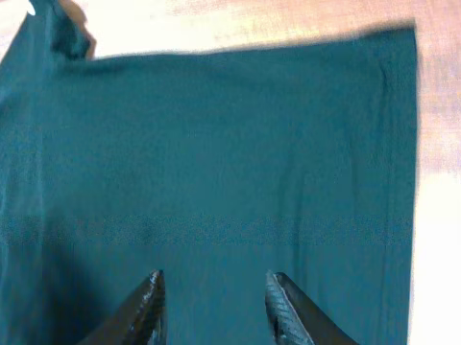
Measured at the fingertips, my distance to the fabric @ (x=206, y=167) is 22.1 centimeters.
